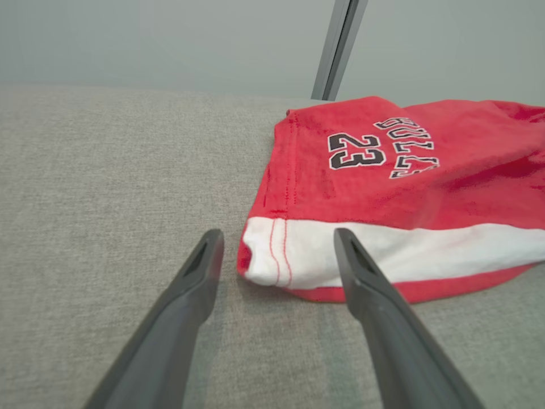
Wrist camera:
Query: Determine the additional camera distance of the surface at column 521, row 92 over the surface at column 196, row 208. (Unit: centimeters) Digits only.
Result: 56.5
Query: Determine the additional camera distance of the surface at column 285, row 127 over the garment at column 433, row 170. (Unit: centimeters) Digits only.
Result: 6.2
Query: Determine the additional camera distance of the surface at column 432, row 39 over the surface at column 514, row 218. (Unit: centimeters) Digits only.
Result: 42.8
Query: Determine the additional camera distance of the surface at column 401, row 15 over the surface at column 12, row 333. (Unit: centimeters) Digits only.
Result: 45.2
